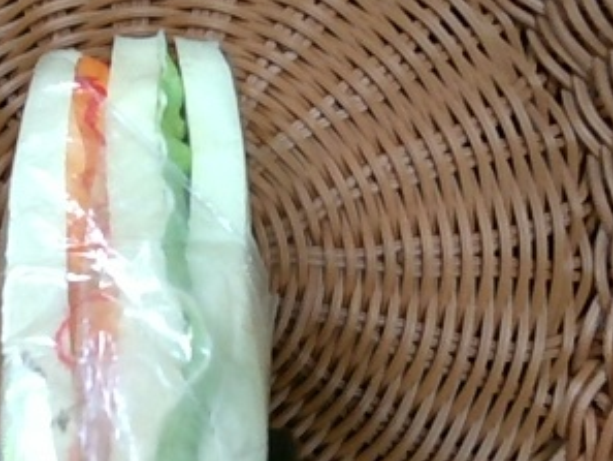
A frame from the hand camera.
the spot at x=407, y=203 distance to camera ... 216 millimetres
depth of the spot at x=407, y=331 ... 219 millimetres
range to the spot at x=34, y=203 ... 154 millimetres
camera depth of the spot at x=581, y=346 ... 220 millimetres
